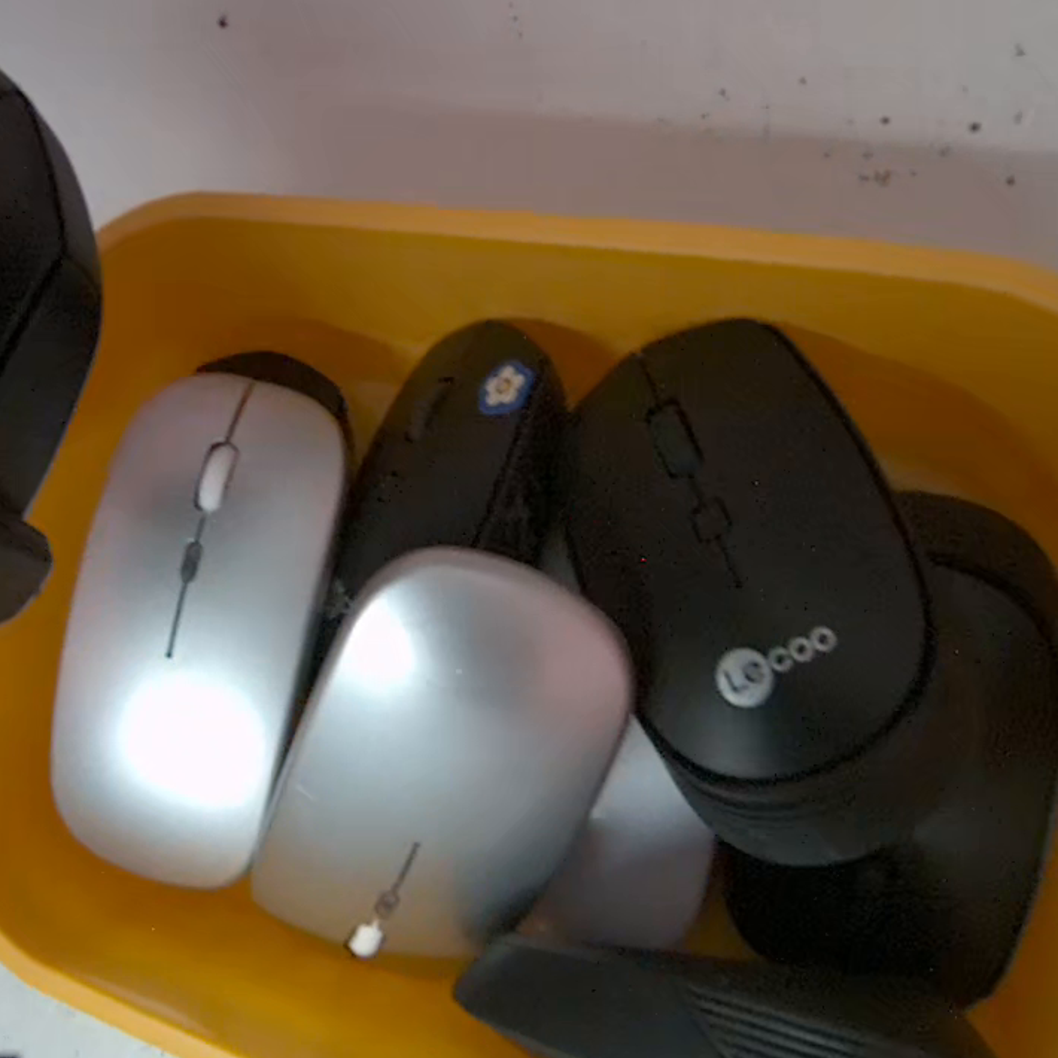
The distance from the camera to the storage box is 19 centimetres.
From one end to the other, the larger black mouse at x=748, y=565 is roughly 10 centimetres.
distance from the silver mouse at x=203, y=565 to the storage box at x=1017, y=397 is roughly 17 centimetres
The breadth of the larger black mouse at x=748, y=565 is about 5 centimetres.
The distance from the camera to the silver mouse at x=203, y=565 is 22 centimetres.
